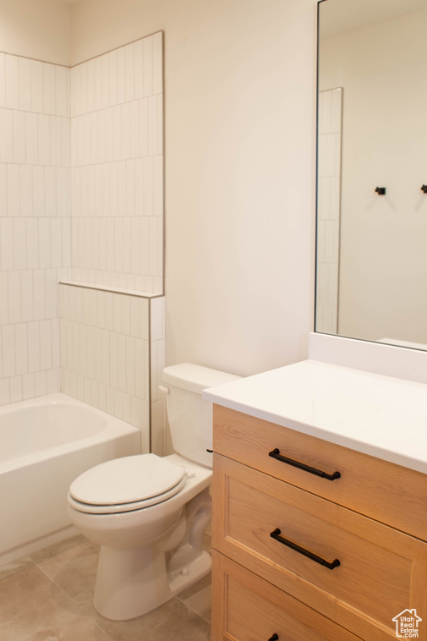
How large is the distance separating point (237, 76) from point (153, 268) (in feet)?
2.96

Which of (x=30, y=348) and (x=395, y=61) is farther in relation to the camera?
(x=30, y=348)

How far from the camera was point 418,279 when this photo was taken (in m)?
1.55

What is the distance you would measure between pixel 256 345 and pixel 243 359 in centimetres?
9

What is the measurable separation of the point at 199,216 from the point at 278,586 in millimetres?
1444

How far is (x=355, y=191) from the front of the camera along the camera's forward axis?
1681 mm

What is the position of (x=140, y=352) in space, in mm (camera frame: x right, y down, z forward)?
(-337, 147, 2461)

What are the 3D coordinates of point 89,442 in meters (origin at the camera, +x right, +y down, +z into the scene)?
(-0.55, 0.54, 2.35)

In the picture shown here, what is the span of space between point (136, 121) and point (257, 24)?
2.52ft

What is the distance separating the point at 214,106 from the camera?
83.4 inches

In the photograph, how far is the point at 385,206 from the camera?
1608 millimetres

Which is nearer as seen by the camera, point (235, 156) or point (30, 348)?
point (235, 156)

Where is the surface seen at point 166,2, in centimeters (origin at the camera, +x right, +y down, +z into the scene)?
(-20, -136, 228)

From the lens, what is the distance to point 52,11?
2.74 metres

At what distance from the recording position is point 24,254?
2.79 m

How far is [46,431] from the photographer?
282cm

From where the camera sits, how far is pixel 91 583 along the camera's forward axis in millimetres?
2015

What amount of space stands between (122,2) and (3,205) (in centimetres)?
112

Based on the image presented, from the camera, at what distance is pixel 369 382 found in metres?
1.58

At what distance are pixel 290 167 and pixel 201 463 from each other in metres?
1.16

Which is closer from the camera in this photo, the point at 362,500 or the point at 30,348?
the point at 362,500

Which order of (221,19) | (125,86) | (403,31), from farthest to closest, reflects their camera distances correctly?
(125,86) > (221,19) > (403,31)

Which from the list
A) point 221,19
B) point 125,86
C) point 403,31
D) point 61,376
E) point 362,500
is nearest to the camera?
point 362,500
